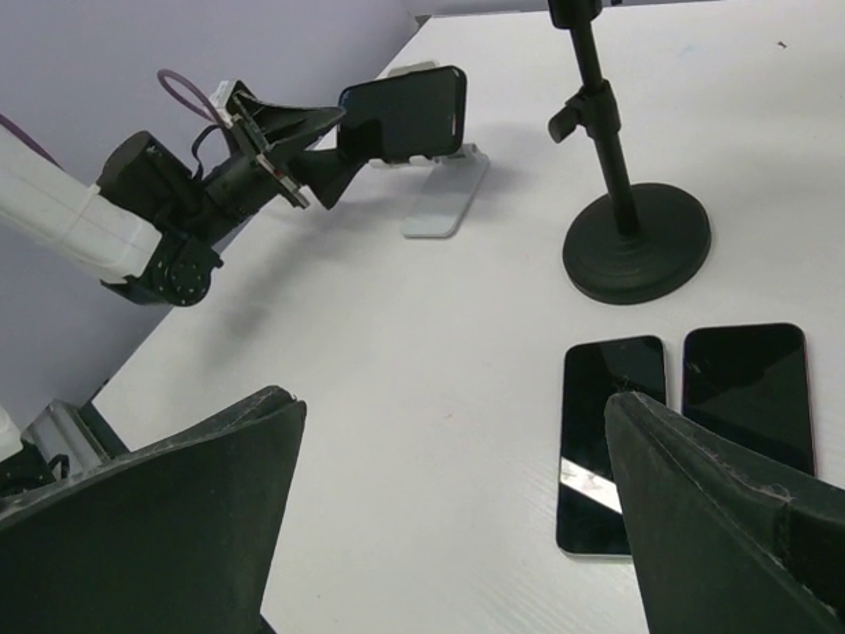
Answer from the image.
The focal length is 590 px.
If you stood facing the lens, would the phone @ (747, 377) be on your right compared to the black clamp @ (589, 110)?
no

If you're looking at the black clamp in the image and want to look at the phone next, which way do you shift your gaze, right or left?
right

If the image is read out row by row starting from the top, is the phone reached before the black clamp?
no

